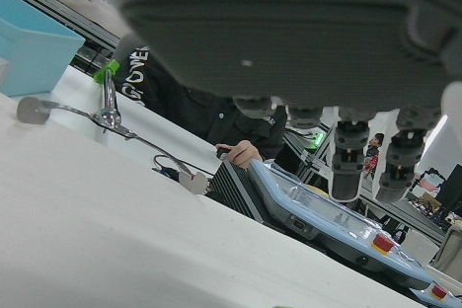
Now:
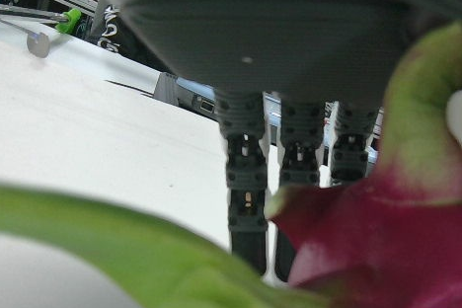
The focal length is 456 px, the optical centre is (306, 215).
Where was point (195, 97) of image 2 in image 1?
[291, 215]
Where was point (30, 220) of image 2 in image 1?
out of view
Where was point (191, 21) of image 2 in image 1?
on the gripper
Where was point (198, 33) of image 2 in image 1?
on the gripper
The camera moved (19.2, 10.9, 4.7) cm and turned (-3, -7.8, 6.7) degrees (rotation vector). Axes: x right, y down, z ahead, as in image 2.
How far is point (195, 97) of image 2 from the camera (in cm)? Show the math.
In image 1: (291, 215)
Lens distortion: small
With the camera's turn undone = (291, 215) rotated by (3, 7.8, -6.7) degrees = (352, 189)
Disparity in x = 352 - 195 = 157 px
Pixels from centre = 352 - 306 = 46 px
Depth = (focal length · move right - pixels from centre · move ahead) / disparity = (456 · 19.2 - 46 · 4.7) / 157 = (8755.2 - 216.2) / 157 = 8539 / 157 = 54.4 cm
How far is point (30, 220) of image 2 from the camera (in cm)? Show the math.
In image 1: out of view, so can't triangulate
Depth ≈ 10.5 cm
